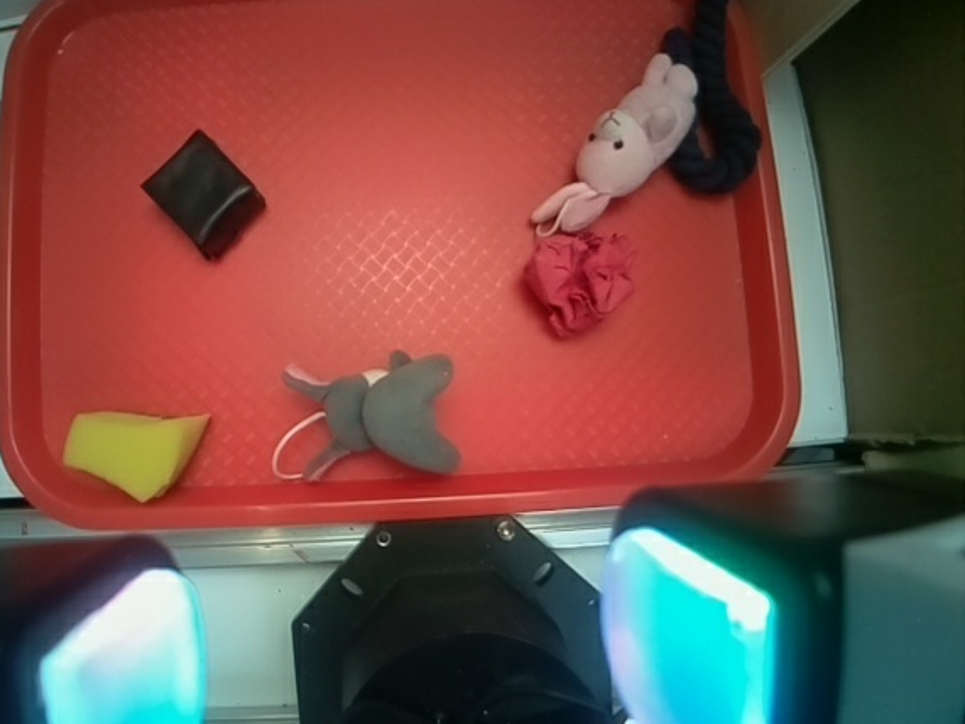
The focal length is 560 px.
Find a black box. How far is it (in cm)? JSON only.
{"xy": [203, 191], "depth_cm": 27.0}
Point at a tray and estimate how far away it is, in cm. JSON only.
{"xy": [403, 61], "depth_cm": 29.4}
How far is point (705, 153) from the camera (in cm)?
28.7
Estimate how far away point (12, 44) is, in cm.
28.4
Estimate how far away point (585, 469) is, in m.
0.281
